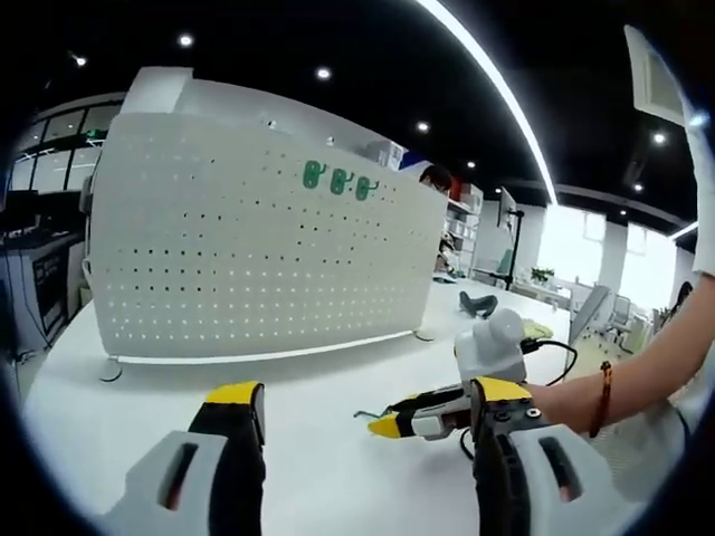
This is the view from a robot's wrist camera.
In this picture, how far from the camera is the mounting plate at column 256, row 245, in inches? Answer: roughly 12.6 in
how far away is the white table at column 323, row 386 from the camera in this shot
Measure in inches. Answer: roughly 13.1 in
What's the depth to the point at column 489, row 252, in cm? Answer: roughly 470.5 cm
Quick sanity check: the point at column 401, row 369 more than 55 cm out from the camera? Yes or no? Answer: no
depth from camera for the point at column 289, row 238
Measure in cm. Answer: roughly 34.9 cm
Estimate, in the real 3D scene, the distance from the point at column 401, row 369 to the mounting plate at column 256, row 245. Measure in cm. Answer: roughly 33.9 cm
